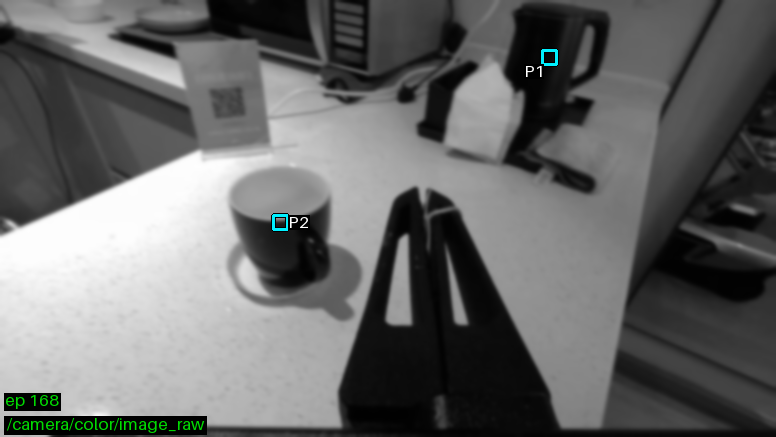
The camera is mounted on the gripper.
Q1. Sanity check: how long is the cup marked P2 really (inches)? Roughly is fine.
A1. 5 inches.

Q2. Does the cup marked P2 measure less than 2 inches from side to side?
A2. No.

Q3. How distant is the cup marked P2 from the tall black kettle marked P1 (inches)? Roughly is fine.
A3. 23 inches.

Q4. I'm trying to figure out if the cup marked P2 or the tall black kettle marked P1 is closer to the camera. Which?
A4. The cup.

